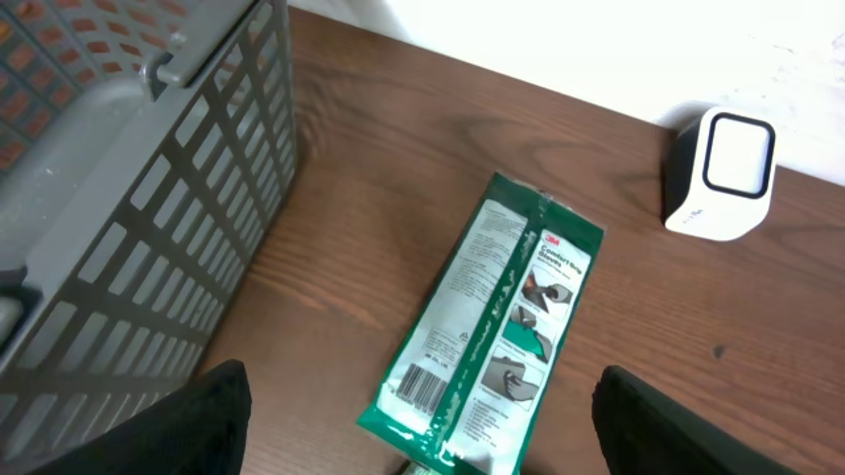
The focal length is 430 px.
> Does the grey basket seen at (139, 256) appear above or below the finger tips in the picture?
above
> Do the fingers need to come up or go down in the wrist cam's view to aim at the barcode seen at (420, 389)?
down
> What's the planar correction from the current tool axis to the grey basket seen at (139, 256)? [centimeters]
14.0 centimeters left; 2.8 centimeters down
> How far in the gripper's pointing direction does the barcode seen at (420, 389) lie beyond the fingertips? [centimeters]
20.1 centimeters
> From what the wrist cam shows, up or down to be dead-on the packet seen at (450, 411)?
down
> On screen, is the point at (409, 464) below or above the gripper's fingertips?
below
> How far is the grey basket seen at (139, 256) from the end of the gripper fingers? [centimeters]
18.1 centimeters
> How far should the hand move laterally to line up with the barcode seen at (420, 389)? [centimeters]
0.4 centimeters left
